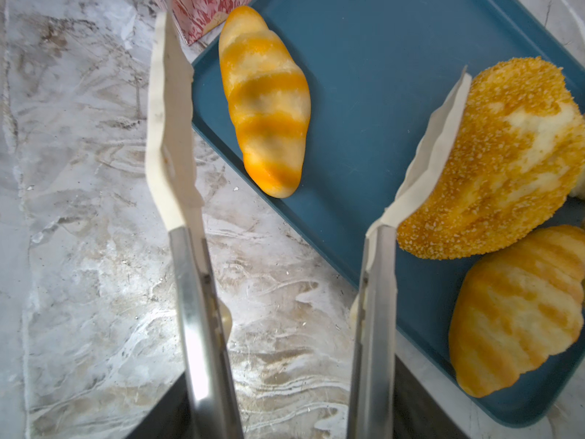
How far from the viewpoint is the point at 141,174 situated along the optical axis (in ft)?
0.645

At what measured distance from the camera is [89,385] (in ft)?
0.614

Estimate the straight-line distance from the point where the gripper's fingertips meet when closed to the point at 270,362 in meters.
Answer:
0.117

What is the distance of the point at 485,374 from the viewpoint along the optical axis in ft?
0.562

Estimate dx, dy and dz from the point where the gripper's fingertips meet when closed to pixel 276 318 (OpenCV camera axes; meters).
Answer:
(-0.013, 0.024, 0.103)

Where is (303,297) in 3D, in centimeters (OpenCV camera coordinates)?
(0.9, 5.9, 20.0)

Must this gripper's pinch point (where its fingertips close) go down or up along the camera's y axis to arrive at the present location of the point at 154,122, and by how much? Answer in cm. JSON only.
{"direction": "up", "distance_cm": 8.0}

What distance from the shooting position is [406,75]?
20.8cm

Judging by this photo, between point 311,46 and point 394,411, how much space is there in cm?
23.1

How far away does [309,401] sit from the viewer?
0.644ft

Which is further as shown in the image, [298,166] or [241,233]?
[241,233]

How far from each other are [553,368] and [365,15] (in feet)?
1.059

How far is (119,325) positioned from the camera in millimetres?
190

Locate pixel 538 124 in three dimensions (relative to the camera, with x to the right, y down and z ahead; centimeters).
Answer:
(15.3, -5.5, 15.0)

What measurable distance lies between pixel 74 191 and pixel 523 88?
1.080ft

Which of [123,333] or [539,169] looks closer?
[539,169]

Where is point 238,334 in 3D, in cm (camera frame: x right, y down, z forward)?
(-4.3, 8.5, 19.5)

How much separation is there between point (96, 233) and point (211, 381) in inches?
7.34

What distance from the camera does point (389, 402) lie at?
0.063 m

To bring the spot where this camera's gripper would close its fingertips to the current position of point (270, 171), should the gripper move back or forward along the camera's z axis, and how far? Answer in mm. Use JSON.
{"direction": "forward", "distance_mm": 76}

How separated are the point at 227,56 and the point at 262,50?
0.026 metres

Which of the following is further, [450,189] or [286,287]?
[286,287]

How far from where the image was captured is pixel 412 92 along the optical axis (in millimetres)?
208

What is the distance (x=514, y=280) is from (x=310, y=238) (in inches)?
5.69

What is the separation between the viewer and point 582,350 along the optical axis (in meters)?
0.200
